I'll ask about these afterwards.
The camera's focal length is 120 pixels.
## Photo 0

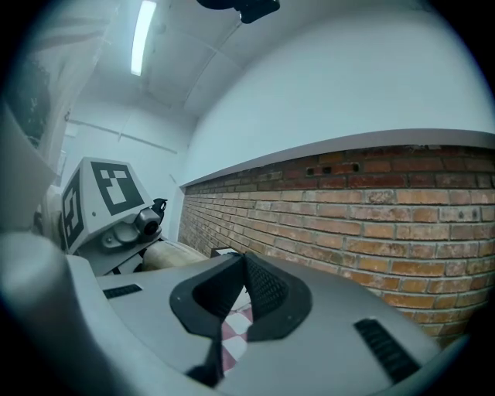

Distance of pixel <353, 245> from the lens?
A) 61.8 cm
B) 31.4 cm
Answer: B) 31.4 cm
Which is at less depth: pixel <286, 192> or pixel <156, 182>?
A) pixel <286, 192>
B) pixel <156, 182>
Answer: A) pixel <286, 192>
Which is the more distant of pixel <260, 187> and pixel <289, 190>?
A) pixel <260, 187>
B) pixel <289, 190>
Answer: A) pixel <260, 187>
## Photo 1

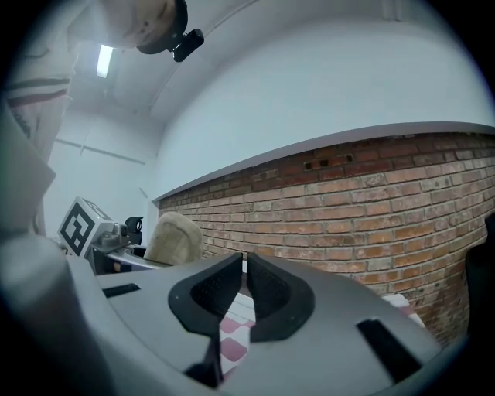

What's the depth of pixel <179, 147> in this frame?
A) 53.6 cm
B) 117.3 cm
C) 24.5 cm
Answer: B) 117.3 cm
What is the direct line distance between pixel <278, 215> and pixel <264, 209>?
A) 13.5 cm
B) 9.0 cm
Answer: B) 9.0 cm
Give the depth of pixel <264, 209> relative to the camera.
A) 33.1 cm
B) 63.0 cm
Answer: B) 63.0 cm
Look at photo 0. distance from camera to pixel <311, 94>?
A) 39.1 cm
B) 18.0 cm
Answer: A) 39.1 cm
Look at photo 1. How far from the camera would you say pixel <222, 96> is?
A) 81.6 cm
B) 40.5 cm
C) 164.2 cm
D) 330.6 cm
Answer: A) 81.6 cm
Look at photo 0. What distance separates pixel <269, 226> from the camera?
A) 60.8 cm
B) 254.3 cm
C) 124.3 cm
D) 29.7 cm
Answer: A) 60.8 cm
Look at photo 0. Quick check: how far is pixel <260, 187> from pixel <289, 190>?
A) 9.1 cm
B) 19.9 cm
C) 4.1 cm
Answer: B) 19.9 cm
